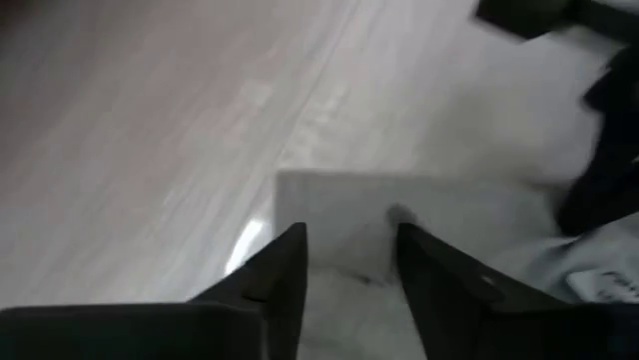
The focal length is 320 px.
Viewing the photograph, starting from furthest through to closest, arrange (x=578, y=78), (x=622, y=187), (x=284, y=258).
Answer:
(x=578, y=78)
(x=622, y=187)
(x=284, y=258)

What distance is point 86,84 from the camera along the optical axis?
0.633ft

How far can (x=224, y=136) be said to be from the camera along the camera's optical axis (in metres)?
0.190

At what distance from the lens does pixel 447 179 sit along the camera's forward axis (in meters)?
0.192

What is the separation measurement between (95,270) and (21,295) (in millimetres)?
34

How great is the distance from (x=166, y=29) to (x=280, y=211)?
141 millimetres

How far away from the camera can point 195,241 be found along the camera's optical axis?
172mm

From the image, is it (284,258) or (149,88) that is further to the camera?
(149,88)

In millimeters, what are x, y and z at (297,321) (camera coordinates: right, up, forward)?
(-6, -34, 80)

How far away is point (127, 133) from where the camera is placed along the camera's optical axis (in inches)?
7.34

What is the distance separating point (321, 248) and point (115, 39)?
0.184 m

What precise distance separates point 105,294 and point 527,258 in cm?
22.6

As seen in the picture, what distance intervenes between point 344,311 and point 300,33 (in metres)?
0.174

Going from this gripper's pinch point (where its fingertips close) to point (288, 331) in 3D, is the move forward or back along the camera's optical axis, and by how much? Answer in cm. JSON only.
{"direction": "back", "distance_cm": 3.9}

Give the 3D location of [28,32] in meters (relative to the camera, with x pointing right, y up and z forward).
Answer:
(-0.183, 0.094, 0.200)

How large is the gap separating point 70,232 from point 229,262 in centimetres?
8.5

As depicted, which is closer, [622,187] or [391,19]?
[622,187]

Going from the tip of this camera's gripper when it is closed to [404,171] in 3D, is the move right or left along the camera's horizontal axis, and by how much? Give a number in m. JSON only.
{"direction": "right", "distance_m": 0.039}

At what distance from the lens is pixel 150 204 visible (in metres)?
0.176

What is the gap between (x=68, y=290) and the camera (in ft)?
0.525

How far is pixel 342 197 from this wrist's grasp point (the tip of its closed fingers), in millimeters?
76

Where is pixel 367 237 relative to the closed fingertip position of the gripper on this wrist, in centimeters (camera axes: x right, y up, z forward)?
(1.5, -1.1, 7.0)

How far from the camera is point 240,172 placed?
18.5 centimetres

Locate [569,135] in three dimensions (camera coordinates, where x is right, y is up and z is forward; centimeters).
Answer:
(15.8, 3.0, 20.5)

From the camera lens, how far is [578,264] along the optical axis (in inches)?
7.06

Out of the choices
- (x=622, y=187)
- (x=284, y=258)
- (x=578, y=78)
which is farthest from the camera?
(x=578, y=78)
